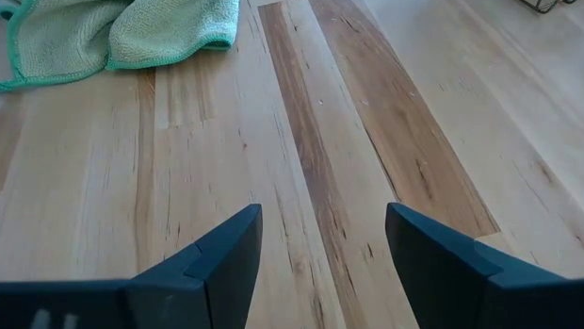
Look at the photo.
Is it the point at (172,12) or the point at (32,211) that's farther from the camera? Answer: The point at (172,12).
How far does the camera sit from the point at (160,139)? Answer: Roughly 0.20 m.
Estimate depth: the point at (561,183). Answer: Roughly 0.16 m.
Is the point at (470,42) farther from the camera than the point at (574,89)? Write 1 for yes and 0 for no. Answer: 1
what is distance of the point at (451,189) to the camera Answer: Roughly 0.16 m.
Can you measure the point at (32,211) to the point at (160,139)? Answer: Roughly 0.08 m.
